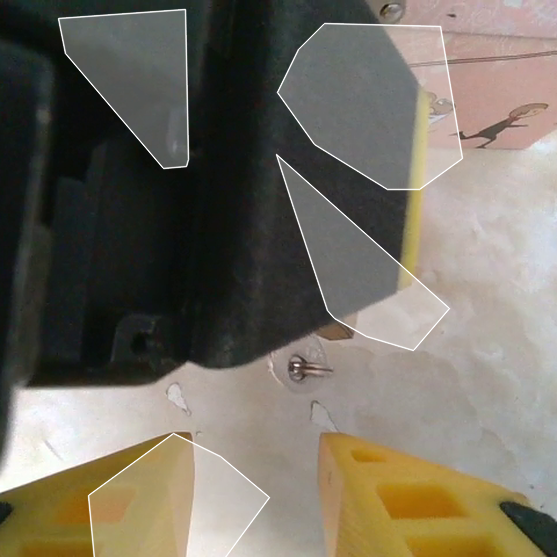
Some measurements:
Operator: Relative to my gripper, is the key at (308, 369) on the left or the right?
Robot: right
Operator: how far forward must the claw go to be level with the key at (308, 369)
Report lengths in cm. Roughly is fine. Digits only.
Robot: 7
